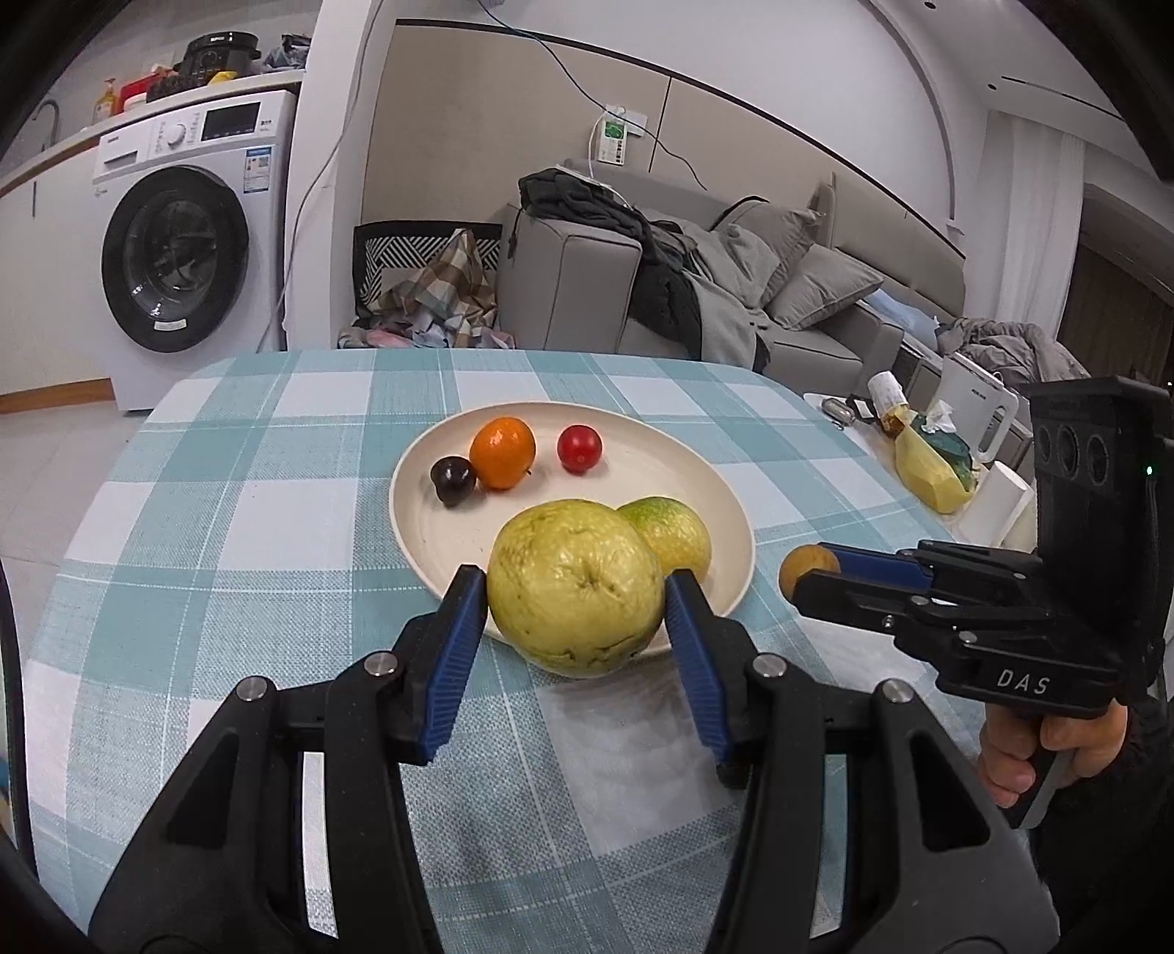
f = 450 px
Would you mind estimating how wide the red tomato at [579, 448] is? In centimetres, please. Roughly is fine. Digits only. 3
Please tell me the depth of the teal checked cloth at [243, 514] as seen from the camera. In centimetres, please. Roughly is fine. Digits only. 20
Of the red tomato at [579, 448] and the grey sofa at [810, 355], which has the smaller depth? red tomato
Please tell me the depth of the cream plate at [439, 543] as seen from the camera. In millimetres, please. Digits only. 220
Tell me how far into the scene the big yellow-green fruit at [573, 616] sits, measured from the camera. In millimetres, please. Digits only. 101
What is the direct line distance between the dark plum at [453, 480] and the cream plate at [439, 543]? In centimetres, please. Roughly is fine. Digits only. 4
